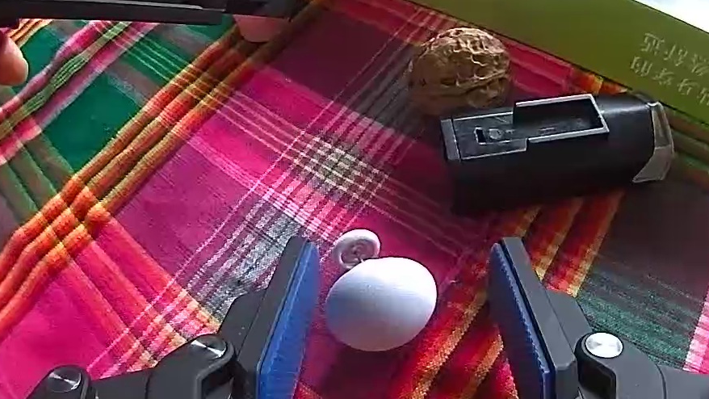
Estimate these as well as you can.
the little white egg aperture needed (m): 0.025
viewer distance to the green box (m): 0.154
